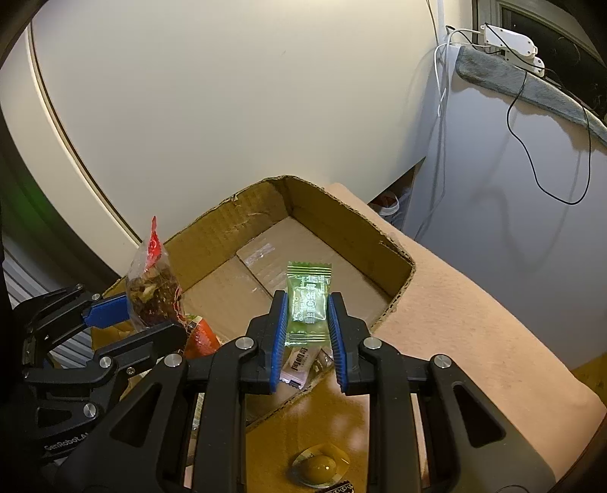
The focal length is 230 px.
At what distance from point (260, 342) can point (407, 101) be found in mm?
458

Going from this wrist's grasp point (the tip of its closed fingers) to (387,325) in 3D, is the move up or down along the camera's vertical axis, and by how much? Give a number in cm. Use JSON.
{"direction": "down", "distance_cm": 3.7}

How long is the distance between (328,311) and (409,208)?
70.0 cm

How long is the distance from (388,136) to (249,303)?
364 mm

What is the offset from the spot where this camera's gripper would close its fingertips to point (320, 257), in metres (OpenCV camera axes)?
(0.015, -0.019, 0.102)

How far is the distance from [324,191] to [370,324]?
12.1 centimetres

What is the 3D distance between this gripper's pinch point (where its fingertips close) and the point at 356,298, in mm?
85

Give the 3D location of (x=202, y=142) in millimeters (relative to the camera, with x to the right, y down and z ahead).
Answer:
(-91, -87, 184)

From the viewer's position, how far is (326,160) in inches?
12.28

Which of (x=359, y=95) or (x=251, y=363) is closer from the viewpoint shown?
(x=251, y=363)

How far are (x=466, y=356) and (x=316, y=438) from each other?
0.464 feet

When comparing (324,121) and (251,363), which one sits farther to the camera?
(324,121)

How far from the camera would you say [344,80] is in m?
0.24

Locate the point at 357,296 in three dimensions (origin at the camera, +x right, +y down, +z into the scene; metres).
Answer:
(0.048, 0.051, 0.200)

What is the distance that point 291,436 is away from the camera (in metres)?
0.13

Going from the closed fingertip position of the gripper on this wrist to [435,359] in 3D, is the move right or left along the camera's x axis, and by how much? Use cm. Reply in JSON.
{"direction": "right", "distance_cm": 4.4}

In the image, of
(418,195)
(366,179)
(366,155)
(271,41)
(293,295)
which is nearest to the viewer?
(293,295)

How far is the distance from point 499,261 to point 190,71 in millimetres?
783

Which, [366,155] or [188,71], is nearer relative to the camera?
[188,71]

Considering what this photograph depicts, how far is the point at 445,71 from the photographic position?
34.3 centimetres

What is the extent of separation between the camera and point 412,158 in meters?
0.50

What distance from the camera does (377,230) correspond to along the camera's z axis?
168 millimetres

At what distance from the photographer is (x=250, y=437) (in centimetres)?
13.4

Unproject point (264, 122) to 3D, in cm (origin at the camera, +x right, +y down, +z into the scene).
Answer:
(-4.0, -11.9, 21.5)

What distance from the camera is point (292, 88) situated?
21.0 centimetres

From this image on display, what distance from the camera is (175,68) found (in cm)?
12.6

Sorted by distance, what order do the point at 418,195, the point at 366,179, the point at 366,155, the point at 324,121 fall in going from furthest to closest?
the point at 418,195, the point at 366,179, the point at 366,155, the point at 324,121
